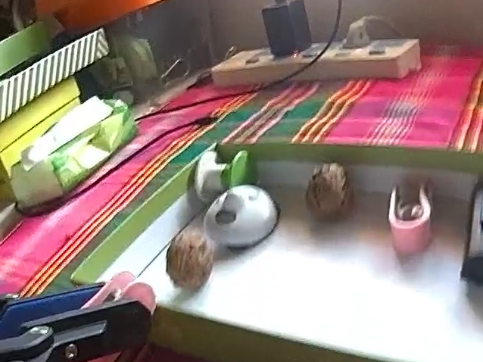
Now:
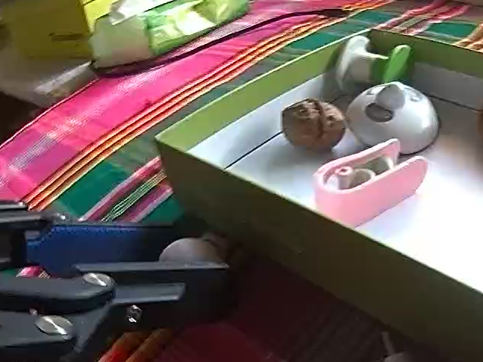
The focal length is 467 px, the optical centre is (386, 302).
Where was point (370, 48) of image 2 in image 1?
[219, 161]
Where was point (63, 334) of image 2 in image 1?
moved
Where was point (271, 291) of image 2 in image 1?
out of view
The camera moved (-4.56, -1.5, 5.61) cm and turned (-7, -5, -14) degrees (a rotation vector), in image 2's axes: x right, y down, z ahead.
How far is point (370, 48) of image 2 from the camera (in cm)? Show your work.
Same point in image 1: (219, 161)
Lens distortion: too large to triangulate
Depth by eye ≈ 22.9 cm
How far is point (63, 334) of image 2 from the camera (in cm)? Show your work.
Same point in image 1: it moved, so can't triangulate
Depth by eye ≈ 7.2 cm
